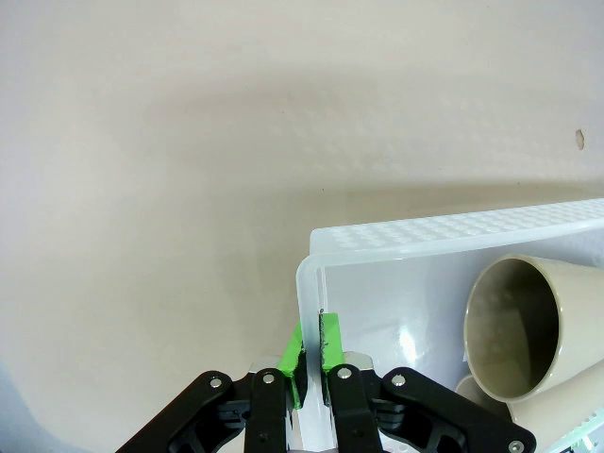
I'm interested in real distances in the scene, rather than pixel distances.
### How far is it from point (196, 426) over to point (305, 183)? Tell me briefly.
Around 15.4 centimetres, point to point.

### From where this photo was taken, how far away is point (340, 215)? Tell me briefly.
Close to 21.2 centimetres.

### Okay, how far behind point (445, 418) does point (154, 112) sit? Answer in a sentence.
It's 12.1 centimetres farther away.

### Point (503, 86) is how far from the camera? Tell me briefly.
Roughly 18.3 centimetres from the viewpoint.

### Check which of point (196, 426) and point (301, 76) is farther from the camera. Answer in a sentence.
The more distant is point (301, 76).

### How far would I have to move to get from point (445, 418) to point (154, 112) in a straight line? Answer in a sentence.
I'd say 22.0 centimetres.

